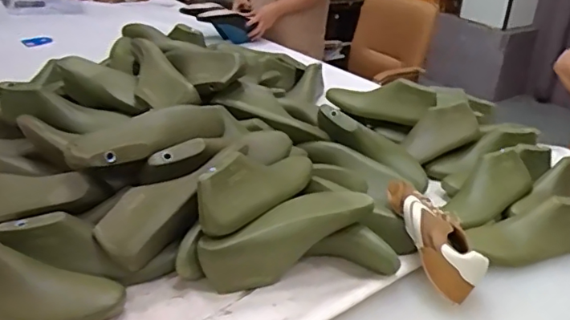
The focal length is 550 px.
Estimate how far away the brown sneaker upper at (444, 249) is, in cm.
90.2
